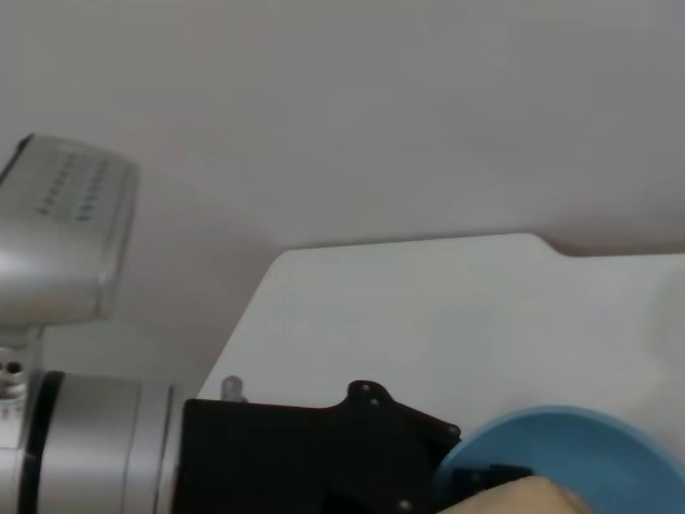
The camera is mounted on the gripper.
Between pixel (487, 211) and pixel (495, 145), the more distant from the lens is pixel (487, 211).
Pixel (175, 128) lies at roughly 25 inches from the camera.
The distance from the camera to pixel (283, 121) comes out to 22 inches.
Along the camera's viewing axis, pixel (510, 336) is 21 inches out.
The estimated depth of pixel (331, 177) from the camera is 24 inches.
The camera is separated from pixel (263, 249) by 32 inches.
The vector from pixel (175, 128) to pixel (283, 121) has a length of 5 inches.
